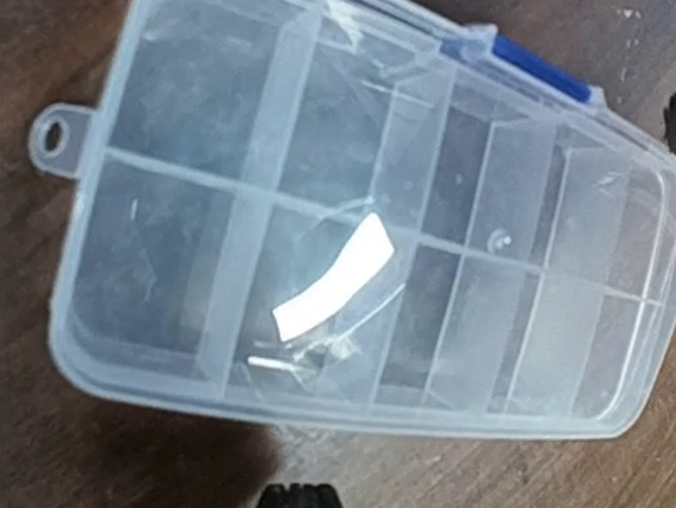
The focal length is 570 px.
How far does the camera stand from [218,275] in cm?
9.8

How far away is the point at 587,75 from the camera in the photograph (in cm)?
12.9

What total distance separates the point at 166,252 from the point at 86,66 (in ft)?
0.113

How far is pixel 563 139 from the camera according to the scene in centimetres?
12.7

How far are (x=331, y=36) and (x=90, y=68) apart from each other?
4.4cm

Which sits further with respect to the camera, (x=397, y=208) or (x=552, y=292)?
(x=552, y=292)

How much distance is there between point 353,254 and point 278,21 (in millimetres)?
45

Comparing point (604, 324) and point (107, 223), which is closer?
point (107, 223)

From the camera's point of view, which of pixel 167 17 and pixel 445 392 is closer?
pixel 167 17

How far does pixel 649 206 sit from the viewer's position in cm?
14.5

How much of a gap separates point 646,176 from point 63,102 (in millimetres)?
145

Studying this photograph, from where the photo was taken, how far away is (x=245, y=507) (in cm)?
10.7

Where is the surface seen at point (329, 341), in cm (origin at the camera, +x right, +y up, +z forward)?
(-0.2, -1.7, 10.8)

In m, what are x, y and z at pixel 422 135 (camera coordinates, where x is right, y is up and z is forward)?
(0.017, 0.023, 0.110)

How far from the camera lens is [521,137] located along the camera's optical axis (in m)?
0.121

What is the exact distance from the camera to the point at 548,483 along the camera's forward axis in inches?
5.64

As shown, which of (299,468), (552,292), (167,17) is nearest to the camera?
(167,17)

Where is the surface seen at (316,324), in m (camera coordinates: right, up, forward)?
(-0.004, -0.013, 0.107)

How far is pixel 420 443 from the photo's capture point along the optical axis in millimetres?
122

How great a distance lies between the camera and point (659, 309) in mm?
153

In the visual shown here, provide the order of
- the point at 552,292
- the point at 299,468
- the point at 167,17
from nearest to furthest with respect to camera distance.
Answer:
the point at 167,17 → the point at 299,468 → the point at 552,292

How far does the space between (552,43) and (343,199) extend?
0.067 meters

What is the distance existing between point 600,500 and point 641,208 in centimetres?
9.1
